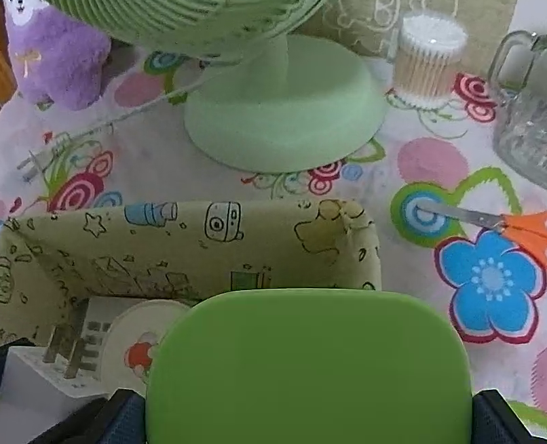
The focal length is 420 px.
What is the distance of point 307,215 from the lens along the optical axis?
17.8cm

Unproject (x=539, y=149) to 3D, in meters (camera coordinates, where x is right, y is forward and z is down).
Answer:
(0.196, 0.265, -0.061)

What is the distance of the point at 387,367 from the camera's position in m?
0.102

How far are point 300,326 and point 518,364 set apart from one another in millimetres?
194

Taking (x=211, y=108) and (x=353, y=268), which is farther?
(x=211, y=108)

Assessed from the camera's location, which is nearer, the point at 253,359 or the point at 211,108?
the point at 253,359

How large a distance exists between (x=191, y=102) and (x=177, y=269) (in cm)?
20.2

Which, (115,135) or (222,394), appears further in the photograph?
(115,135)

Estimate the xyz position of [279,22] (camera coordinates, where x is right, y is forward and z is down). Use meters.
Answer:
(0.001, 0.197, -0.103)

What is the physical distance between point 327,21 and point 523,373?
357mm

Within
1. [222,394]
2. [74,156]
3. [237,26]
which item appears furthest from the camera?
[74,156]

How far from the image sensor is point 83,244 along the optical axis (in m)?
0.202

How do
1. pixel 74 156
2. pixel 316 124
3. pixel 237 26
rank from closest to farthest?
pixel 237 26, pixel 316 124, pixel 74 156

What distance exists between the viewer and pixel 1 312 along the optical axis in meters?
0.185

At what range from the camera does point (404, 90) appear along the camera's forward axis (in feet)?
1.136

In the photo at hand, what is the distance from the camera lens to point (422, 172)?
0.307 m

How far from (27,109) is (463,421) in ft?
1.679

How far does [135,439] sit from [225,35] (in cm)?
19.3

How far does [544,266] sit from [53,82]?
1.527 feet

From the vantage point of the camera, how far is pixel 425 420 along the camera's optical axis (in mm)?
96

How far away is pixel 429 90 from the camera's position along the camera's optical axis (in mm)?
332

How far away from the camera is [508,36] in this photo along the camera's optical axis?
10.13 inches

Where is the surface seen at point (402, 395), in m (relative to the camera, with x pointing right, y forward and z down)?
(0.034, 0.099, 0.045)
